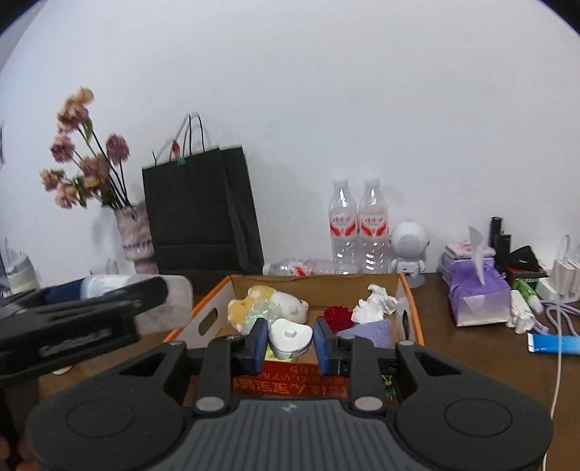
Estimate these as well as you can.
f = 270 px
[request] how far is it the surface at [379, 107] to the surface at [82, 230]
Round it. Don't use digits.
[reply] One hundred fourteen centimetres.
[request] Does the surface at [489, 259] fall at a range of less than 22 centimetres from the camera? (yes/no)
[reply] No.
[request] Please tell me the depth of the surface at [400, 228] as seen from the camera. Round it. Don't use digits.
[reply] Fifty-three centimetres.
[request] Please report the distance between the lens and the surface at [409, 77]. Round it. Don't use digits.
[reply] Forty-four centimetres.
[request] How far is the surface at [379, 107] from where the picture was taken? Round it. Don't use digits.
[reply] Forty-nine centimetres.
